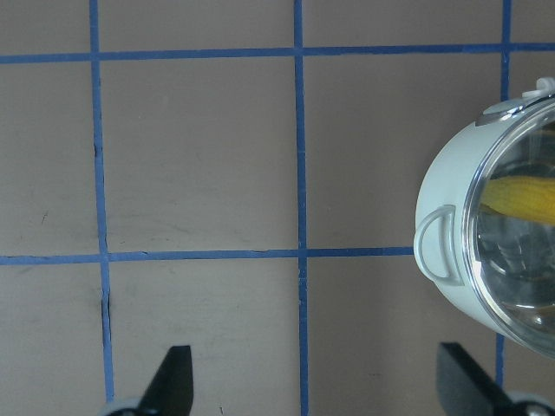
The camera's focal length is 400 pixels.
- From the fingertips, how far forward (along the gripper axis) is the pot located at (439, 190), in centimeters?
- 24.5 cm
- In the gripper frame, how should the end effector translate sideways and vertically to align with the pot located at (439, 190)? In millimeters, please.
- 146 mm right; 51 mm up
